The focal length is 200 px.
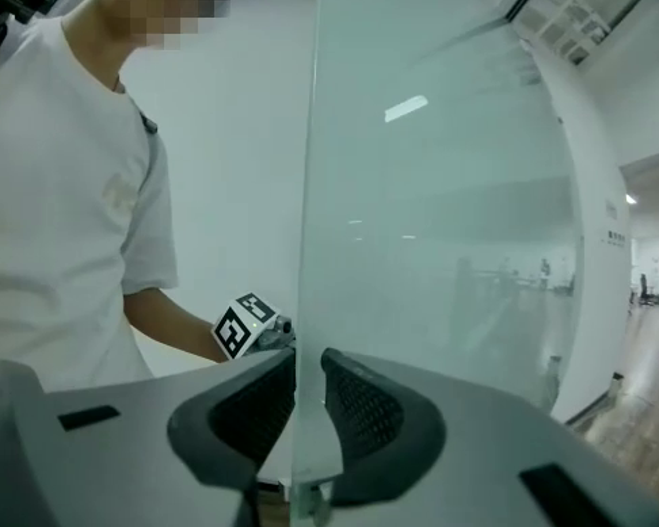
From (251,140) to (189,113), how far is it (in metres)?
0.327

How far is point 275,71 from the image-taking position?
2.083ft

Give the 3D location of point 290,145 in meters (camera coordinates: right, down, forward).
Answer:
(-0.134, -0.420, 0.653)

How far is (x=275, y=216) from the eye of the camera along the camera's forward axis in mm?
658

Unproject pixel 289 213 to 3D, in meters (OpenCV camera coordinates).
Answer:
(-0.133, -0.168, 0.662)

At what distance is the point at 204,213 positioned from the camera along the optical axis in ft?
2.023

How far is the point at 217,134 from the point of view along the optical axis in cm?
62.0

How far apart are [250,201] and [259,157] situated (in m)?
0.166

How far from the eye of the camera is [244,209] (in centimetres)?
65.0

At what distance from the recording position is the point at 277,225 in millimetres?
660

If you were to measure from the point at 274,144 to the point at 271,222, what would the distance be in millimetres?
293

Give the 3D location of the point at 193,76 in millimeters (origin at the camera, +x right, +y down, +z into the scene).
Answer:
(-608, -848, 596)

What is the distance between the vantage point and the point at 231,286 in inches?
25.44

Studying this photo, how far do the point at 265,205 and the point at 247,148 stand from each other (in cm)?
23.4

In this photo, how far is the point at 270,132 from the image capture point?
0.646 m

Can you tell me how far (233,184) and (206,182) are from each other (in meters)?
0.102

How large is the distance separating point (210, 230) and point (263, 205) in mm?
204

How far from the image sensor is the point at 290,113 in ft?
2.126
